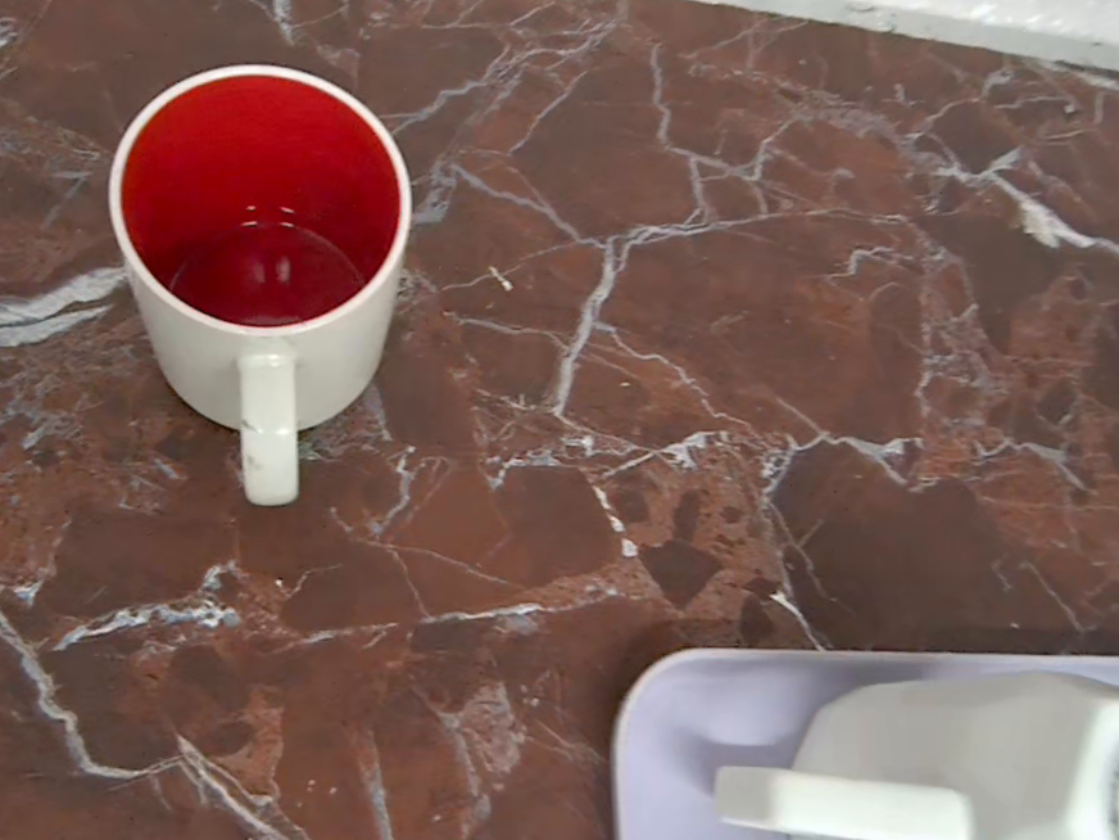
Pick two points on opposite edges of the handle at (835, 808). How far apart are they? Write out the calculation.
Physical size ~ 7.0 cm
Edges: (714, 794), (971, 824)
Size in pixels = sqrt((971 - 714)**2 + (824 - 794)**2) = 259 px
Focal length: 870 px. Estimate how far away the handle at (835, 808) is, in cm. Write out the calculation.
Distance from the camera = focal length * physical size / size in pixels = 870 * 7.0 / 259 = 23.5 cm
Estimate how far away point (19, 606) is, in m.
0.273
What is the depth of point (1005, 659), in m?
0.319
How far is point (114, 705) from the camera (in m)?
0.269
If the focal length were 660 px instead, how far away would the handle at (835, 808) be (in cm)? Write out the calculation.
Distance from the camera = focal length * physical size / size in pixels = 660 * 7.0 / 259 = 17.8 cm
